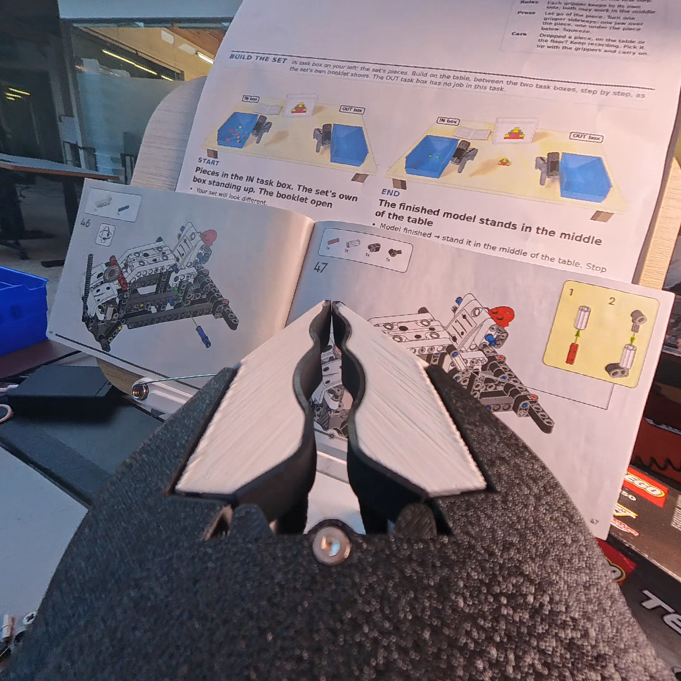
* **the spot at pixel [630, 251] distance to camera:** 168mm
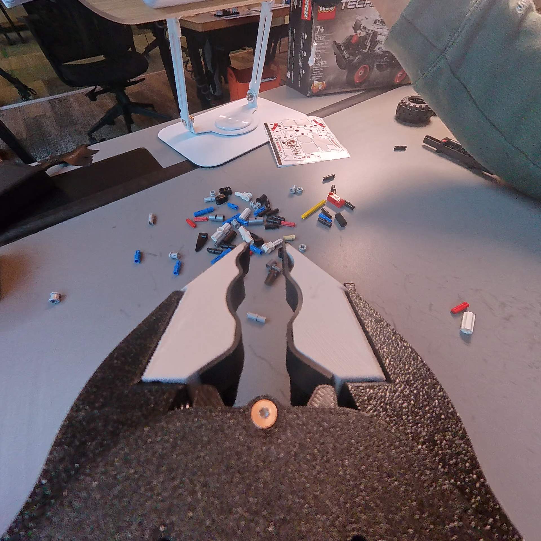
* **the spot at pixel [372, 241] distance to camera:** 234mm
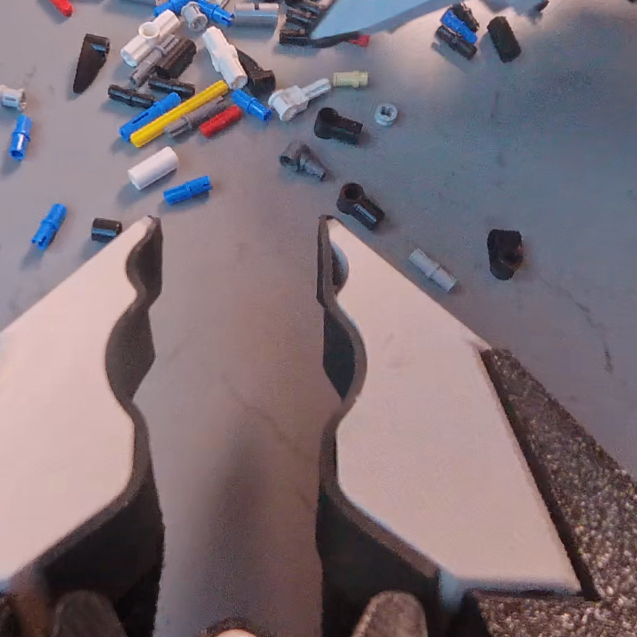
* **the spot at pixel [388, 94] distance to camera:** 216mm
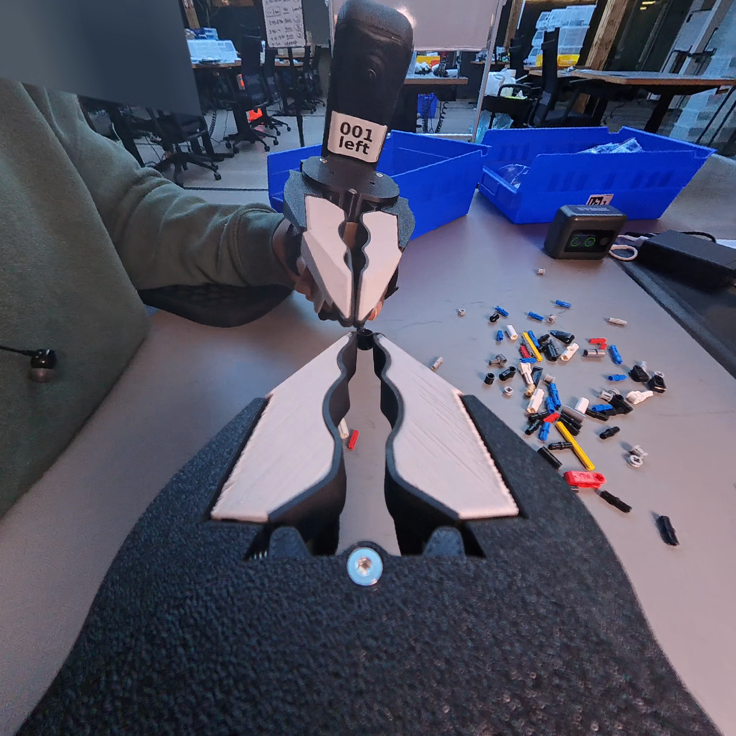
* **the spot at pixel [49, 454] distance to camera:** 218mm
